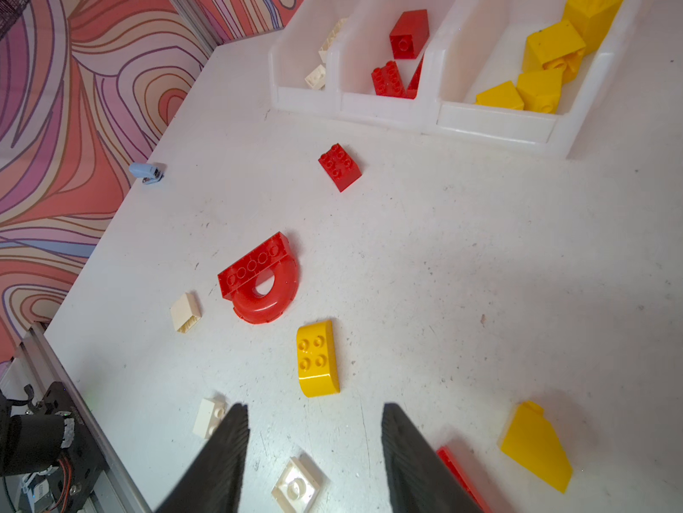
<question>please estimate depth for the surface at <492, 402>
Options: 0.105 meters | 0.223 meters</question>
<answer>0.223 meters</answer>
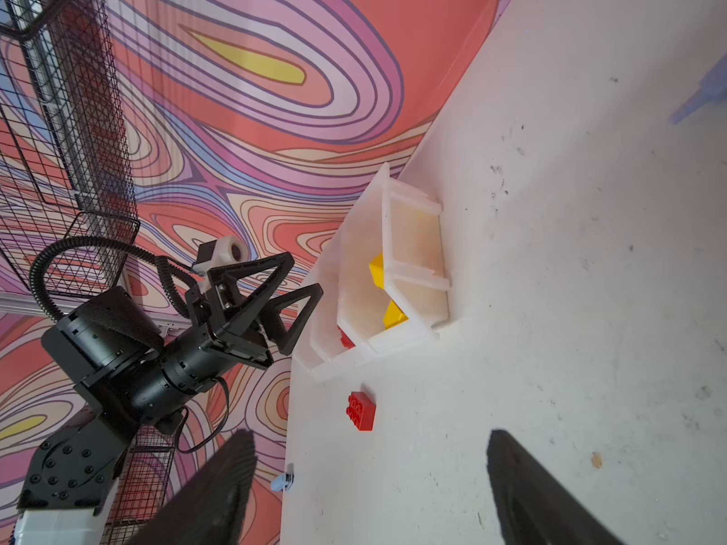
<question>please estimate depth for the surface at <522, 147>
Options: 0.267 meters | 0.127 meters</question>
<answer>0.267 meters</answer>
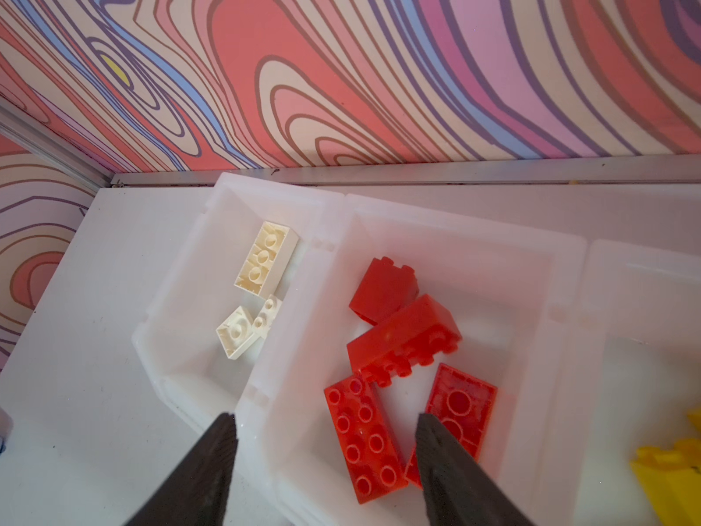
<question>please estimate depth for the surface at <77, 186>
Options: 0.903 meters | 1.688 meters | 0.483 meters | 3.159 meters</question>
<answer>0.483 meters</answer>
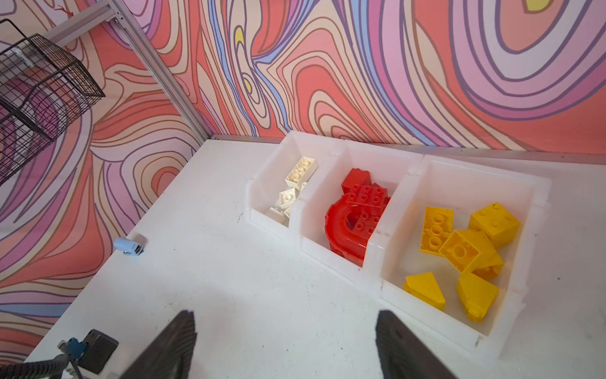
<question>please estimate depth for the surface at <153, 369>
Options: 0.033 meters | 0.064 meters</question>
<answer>0.064 meters</answer>
